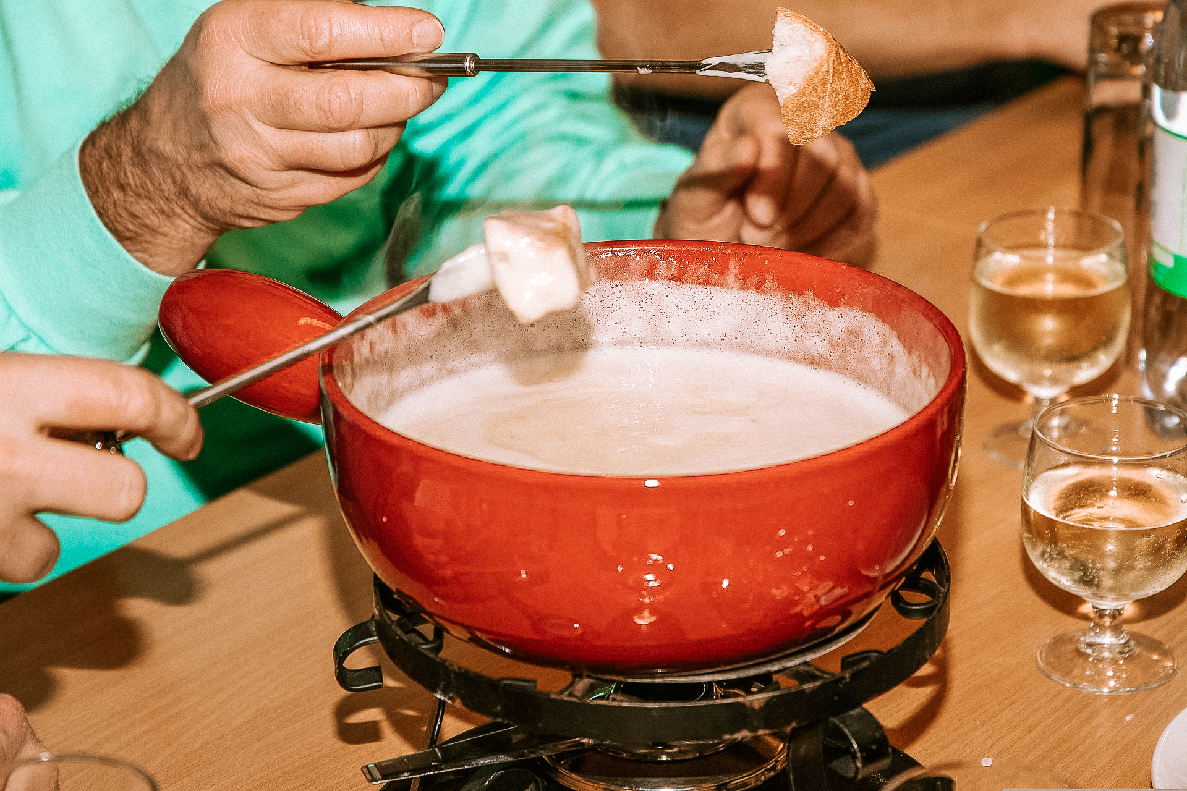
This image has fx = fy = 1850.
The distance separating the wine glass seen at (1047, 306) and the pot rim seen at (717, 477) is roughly 15.0 inches.
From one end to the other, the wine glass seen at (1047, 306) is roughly 5.0 inches.
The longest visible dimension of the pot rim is 8.1 inches.
